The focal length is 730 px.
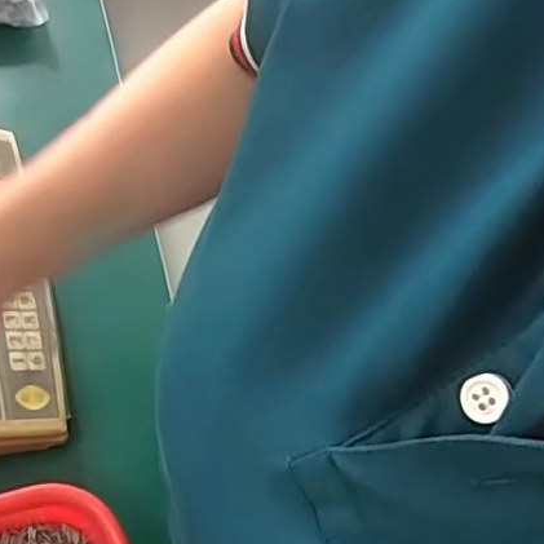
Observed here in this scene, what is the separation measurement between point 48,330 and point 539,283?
407mm

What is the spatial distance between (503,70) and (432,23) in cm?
2.6

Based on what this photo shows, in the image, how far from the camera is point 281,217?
0.214 m

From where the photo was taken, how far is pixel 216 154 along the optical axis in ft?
1.220

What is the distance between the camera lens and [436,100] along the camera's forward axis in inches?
7.51

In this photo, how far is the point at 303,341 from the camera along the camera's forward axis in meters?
0.197

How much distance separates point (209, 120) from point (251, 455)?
7.93 inches

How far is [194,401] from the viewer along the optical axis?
217 millimetres

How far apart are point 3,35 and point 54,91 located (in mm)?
67

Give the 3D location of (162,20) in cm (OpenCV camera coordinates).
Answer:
(-24.3, -51.2, 158.9)

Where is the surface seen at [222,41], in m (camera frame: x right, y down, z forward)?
(-0.026, -0.104, 0.358)

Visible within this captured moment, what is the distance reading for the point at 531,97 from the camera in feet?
0.579

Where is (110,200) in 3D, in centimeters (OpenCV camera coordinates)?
(-8.0, -3.4, 35.3)

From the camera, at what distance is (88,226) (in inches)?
13.93

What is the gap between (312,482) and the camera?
7.63 inches

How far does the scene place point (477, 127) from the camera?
0.182m
